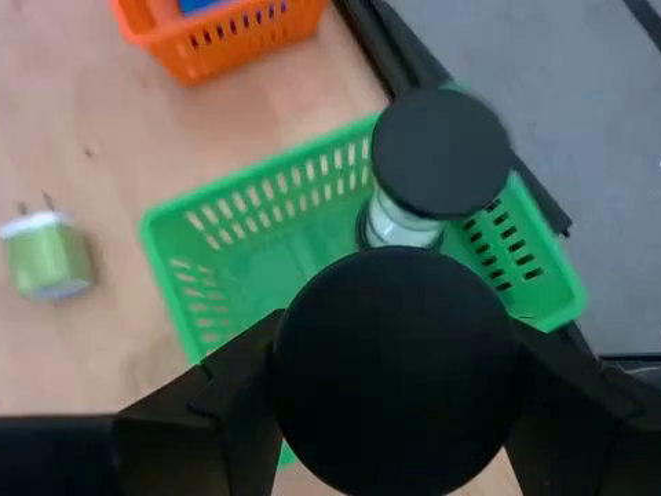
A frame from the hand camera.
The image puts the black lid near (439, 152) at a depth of 14 centimetres.
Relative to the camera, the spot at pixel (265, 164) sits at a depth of 19 centimetres.
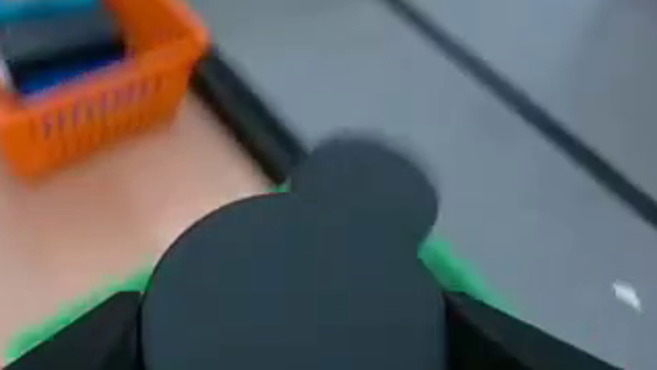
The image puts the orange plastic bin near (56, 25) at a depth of 33 centimetres.
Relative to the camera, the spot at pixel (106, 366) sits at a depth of 8 centimetres.
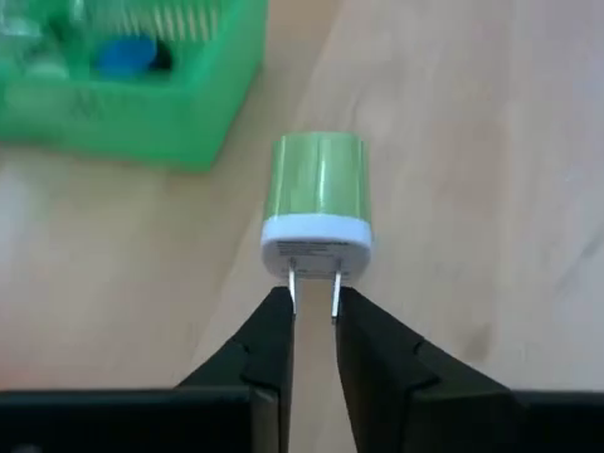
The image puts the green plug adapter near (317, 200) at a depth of 10 centimetres.
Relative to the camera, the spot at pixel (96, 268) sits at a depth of 15 centimetres.
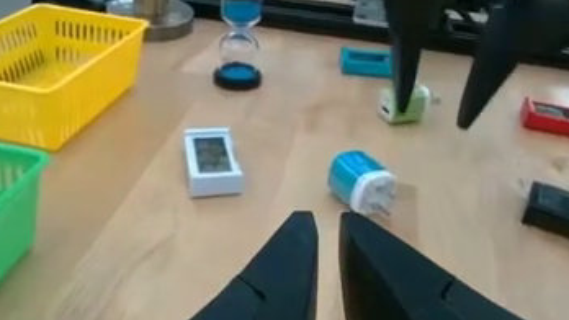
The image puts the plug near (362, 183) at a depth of 33 centimetres.
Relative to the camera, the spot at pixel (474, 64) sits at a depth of 29 centimetres.
